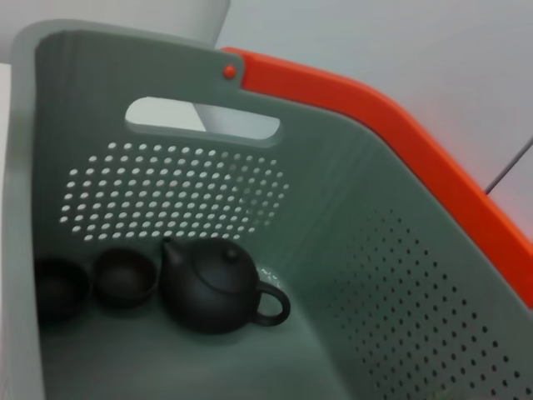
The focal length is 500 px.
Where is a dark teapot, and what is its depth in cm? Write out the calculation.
Pixel: (211, 287)
Opposite edges: (160, 285), (271, 285)
Apparent span = 271 − 160 = 111 px
Actual span ≈ 8.7 cm
Depth = focal length × actual span / apparent span = 500 × 8.7 / 111 = 39.2 cm
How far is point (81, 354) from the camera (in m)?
0.335
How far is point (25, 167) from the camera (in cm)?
20.8
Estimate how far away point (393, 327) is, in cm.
36.4
